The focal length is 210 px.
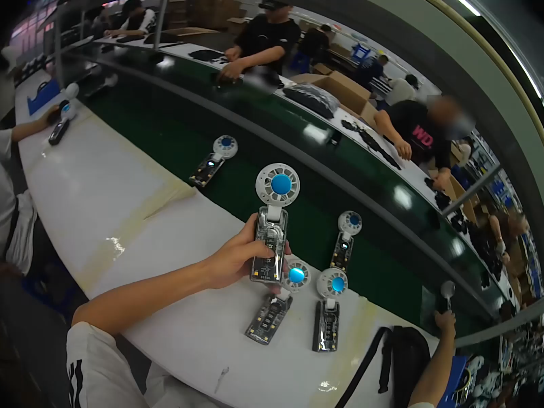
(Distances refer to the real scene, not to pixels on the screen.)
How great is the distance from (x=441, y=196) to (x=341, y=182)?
0.804 m

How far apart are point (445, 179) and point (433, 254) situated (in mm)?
750

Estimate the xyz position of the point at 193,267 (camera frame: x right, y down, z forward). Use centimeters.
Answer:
(-10.8, 8.5, 26.2)

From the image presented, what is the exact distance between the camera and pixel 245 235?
0.288m

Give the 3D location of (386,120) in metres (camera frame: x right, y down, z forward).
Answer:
(0.659, -0.491, 1.012)

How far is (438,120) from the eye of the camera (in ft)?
3.939

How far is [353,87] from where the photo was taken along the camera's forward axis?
1.503 metres

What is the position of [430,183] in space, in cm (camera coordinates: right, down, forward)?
(94.3, -13.4, 98.4)

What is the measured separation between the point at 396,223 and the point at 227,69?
98.6 cm

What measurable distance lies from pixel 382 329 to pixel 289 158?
548 mm

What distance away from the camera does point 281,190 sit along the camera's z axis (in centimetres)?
28.0

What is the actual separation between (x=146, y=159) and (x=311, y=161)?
0.480 meters

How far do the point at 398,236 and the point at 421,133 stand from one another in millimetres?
885

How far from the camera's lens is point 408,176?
90.4 cm

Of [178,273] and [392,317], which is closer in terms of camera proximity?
[178,273]

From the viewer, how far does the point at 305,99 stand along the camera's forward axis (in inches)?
34.86

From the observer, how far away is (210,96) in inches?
34.00

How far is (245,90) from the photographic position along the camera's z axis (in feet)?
3.046

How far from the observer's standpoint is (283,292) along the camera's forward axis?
0.354 meters
